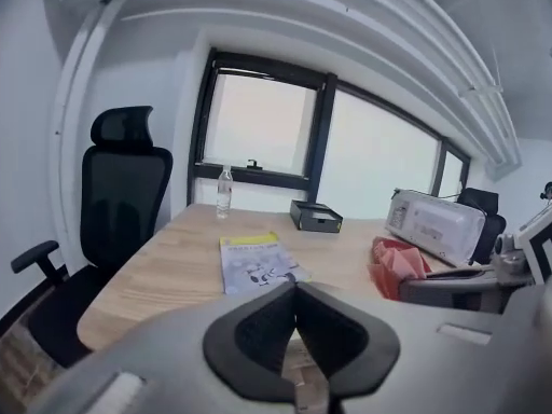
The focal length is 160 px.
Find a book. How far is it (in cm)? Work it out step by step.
Position in the image: (253, 259)
Opposite edges: (221, 266), (291, 258)
Span in the image = sqrt((291 - 221)**2 + (266 - 258)**2) = 70 px
Physical span ~ 18.2 cm
Distance = focal length * physical span / span in the image = 160 * 18.2 / 70 = 41.6 cm
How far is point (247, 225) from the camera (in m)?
0.654
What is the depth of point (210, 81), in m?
0.921
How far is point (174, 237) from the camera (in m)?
0.446
